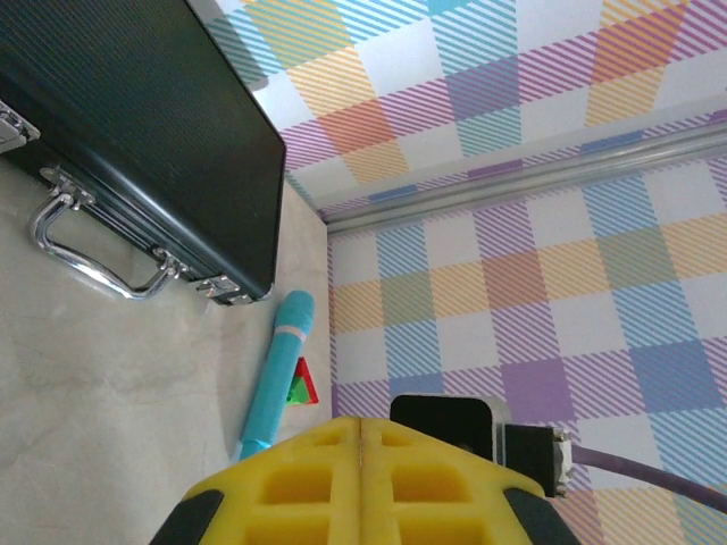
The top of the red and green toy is 1.3 inches above the tabletop.
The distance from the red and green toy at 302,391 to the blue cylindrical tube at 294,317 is 3.4 inches.
